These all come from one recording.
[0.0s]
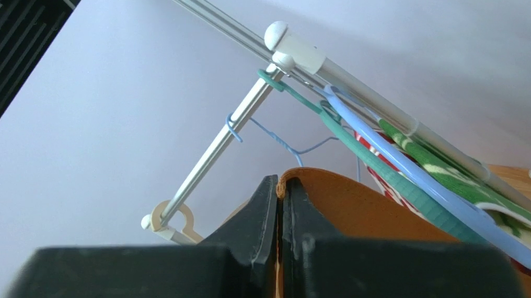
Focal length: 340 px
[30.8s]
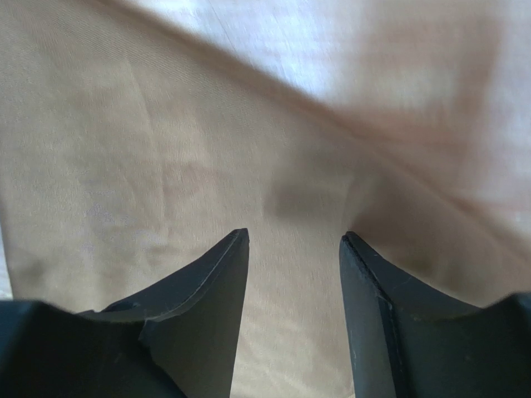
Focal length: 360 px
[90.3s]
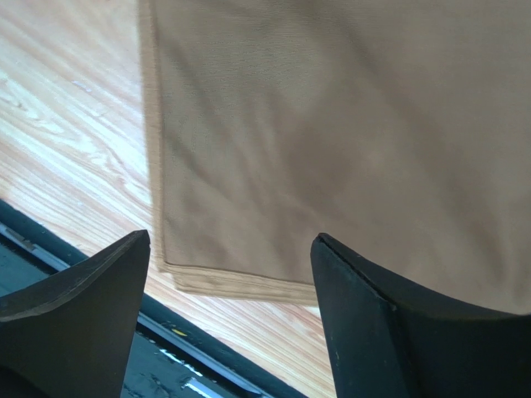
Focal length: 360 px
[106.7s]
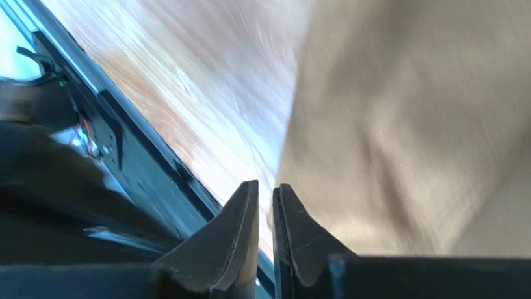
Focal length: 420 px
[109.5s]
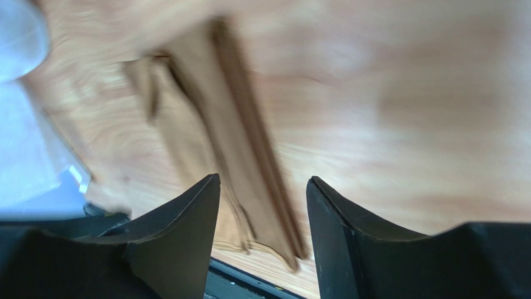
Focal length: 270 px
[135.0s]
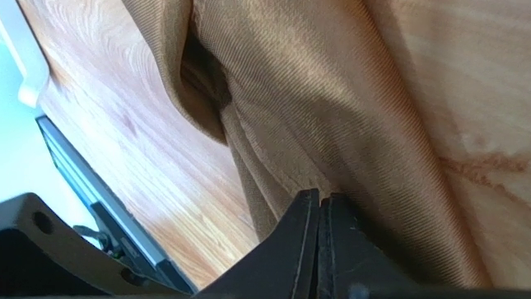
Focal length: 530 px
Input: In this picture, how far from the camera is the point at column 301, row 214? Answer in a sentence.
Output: In this image, the depth of the point at column 301, row 214 is roughly 12.2 centimeters.
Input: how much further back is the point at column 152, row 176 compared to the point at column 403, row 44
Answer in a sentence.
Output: Relative to the camera, the point at column 152, row 176 is deeper than the point at column 403, row 44 by 23.3 centimeters.
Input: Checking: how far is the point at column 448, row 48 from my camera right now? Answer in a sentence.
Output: The distance from the camera to the point at column 448, row 48 comes out to 10.0 centimeters.
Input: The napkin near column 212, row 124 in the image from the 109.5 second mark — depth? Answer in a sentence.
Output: Relative to the camera, the napkin near column 212, row 124 in the image from the 109.5 second mark sits at a depth of 27.7 centimeters.
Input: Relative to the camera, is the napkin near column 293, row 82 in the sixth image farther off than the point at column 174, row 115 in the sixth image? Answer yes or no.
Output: No
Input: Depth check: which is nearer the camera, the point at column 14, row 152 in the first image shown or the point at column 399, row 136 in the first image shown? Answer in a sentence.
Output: When the point at column 14, row 152 in the first image shown and the point at column 399, row 136 in the first image shown are compared by distance to the camera, the closer is the point at column 399, row 136 in the first image shown.
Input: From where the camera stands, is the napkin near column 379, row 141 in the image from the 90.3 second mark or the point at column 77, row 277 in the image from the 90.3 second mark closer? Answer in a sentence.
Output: Between the napkin near column 379, row 141 in the image from the 90.3 second mark and the point at column 77, row 277 in the image from the 90.3 second mark, the lens is nearest to the point at column 77, row 277 in the image from the 90.3 second mark.
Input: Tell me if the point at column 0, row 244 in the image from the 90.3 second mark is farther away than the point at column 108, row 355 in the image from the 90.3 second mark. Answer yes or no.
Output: Yes
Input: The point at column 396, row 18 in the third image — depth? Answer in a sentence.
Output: The distance from the camera to the point at column 396, row 18 in the third image comes out to 18.7 centimeters.
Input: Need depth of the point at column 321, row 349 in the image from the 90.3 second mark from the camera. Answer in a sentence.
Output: The point at column 321, row 349 in the image from the 90.3 second mark has a depth from the camera of 27.1 centimeters.
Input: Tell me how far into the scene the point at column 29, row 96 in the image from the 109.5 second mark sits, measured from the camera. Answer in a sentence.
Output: The distance between the lens and the point at column 29, row 96 in the image from the 109.5 second mark is 54.4 centimeters.
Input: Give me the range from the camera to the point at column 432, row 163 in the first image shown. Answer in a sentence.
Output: The photo places the point at column 432, row 163 in the first image shown at a depth of 34.7 centimeters.
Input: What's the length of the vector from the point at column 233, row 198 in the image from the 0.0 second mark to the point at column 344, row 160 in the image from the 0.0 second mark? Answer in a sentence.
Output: The straight-line distance between the point at column 233, row 198 in the image from the 0.0 second mark and the point at column 344, row 160 in the image from the 0.0 second mark is 31.2 centimeters.
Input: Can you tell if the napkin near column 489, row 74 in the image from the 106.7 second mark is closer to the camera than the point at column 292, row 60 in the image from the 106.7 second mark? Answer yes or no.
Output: Yes
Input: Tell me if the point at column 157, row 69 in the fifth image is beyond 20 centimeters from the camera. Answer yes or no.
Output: Yes
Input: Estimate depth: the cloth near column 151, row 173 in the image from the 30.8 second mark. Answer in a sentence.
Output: Measured from the camera, the cloth near column 151, row 173 in the image from the 30.8 second mark is 17.8 centimeters away.
